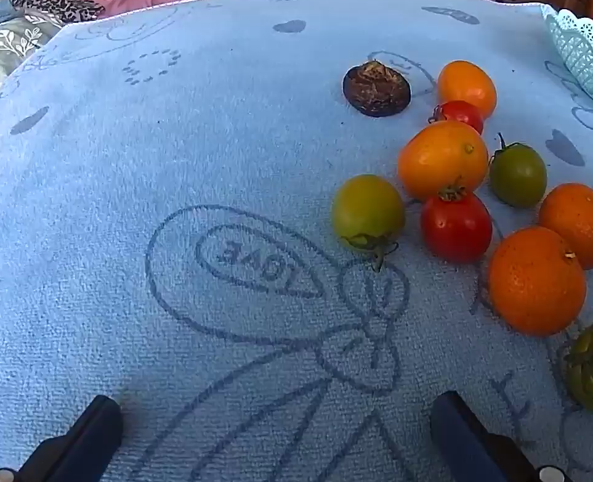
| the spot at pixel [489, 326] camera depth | 124 millimeters |
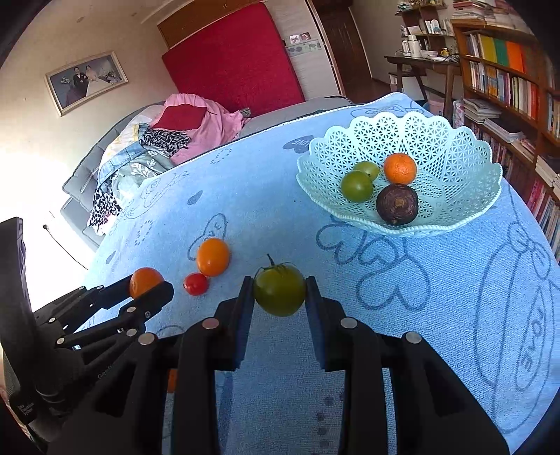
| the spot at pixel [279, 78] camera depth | 2425 millimeters |
